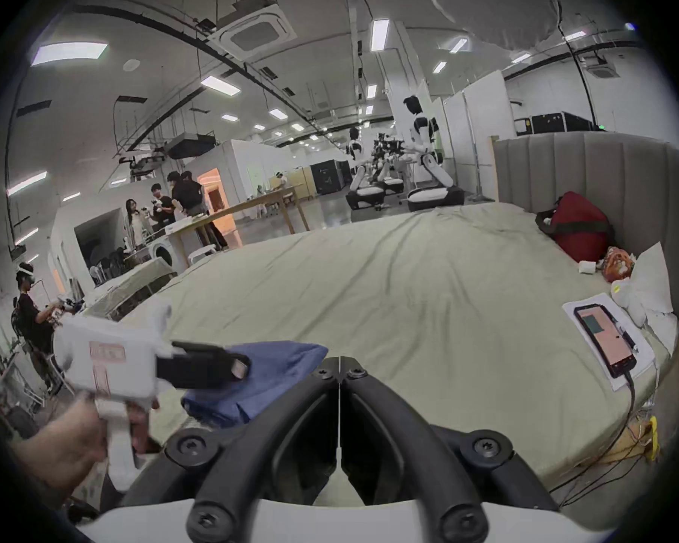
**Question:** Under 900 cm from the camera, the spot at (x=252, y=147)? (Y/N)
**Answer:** Y

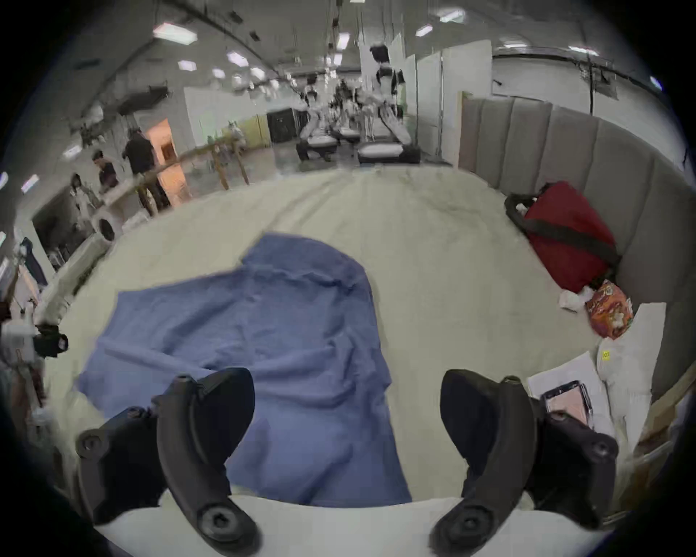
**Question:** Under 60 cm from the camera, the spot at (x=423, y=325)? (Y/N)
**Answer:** Y

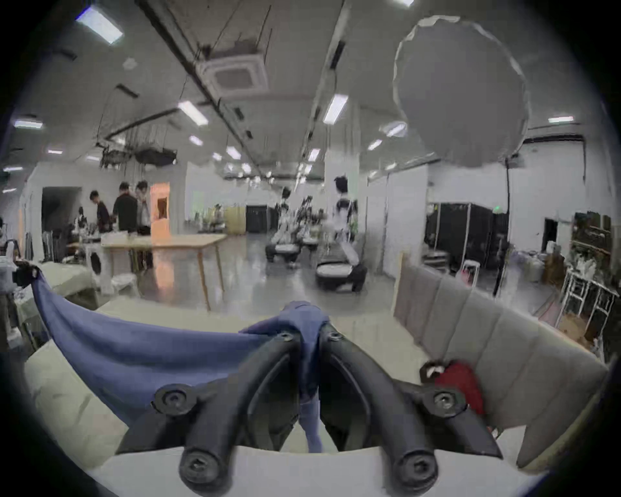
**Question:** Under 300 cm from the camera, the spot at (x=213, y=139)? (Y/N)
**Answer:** N

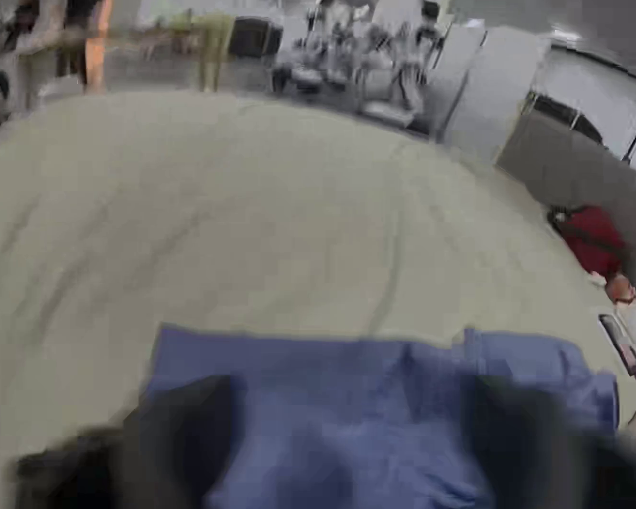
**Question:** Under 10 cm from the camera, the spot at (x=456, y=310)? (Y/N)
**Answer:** N

